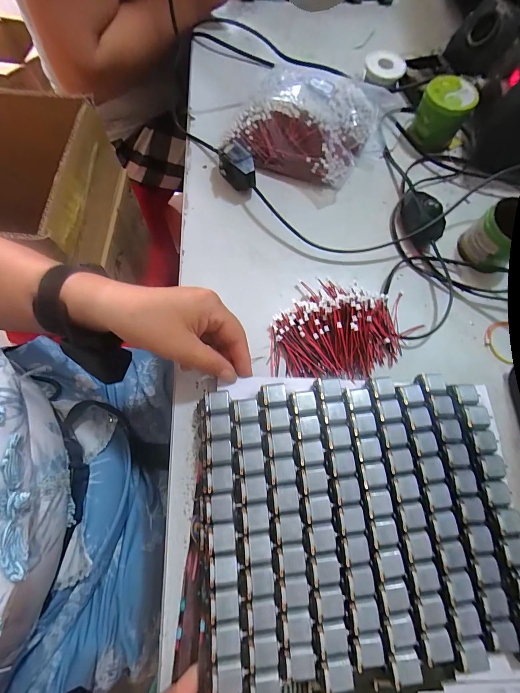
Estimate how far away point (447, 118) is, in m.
0.360
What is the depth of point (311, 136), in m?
0.347
